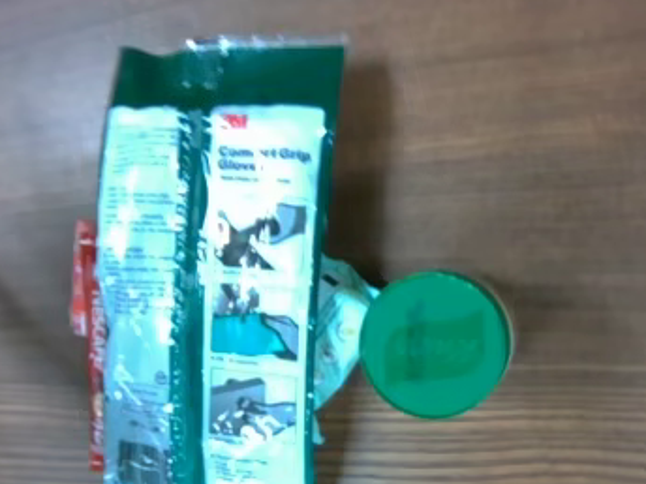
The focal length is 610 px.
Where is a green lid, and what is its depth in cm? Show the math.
Location: (434, 325)
Edges: (383, 395), (487, 291)
Size in the image = √((487 − 383)² + (395 − 291)²) = 147 px
Real size ≈ 6.7 cm
Distance from the camera = focal length × real size / size in the image = 610 × 6.7 / 147 = 27.8 cm
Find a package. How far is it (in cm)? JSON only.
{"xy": [222, 117], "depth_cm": 32.2}
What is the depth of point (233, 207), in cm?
32.6
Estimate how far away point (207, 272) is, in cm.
33.3
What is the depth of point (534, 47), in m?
0.33
